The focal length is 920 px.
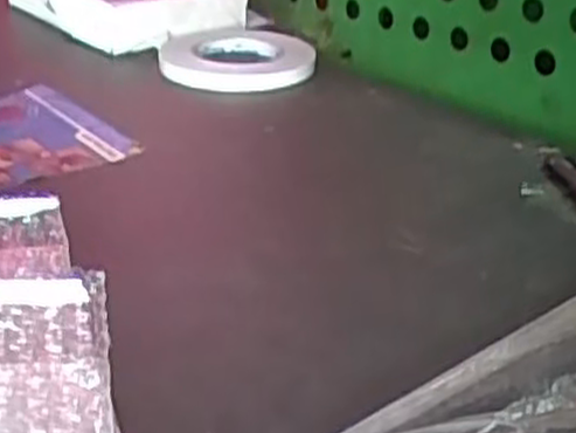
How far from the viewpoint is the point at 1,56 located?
880 millimetres

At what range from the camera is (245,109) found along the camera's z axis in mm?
720

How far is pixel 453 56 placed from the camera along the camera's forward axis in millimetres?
951

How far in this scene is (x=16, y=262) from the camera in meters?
0.411

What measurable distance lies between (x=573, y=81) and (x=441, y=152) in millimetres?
274

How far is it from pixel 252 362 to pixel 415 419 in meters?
0.076

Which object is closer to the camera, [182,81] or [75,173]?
[75,173]

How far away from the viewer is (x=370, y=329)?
43.6cm

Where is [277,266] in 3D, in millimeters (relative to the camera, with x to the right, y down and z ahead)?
(-6, 27, 495)

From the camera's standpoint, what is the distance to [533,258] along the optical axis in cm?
51.2

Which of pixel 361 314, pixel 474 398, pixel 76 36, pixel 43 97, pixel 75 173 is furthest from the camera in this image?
pixel 76 36

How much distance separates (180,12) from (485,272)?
0.442m

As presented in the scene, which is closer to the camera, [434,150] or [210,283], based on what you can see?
[210,283]

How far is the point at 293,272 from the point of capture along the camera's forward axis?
0.489 meters

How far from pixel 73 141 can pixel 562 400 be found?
0.372m

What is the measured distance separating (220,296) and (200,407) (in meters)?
0.085

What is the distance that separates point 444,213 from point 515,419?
194 mm

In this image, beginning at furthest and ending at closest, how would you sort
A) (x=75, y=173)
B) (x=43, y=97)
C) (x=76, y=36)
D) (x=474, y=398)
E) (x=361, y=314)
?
(x=76, y=36)
(x=43, y=97)
(x=75, y=173)
(x=361, y=314)
(x=474, y=398)

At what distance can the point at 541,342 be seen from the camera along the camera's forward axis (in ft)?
1.387

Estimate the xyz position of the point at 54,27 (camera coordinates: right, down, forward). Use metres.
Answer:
(-0.217, -0.175, 0.848)

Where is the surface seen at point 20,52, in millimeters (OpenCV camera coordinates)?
(-256, -157, 874)

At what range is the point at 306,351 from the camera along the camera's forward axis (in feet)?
1.376

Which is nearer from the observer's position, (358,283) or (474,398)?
(474,398)
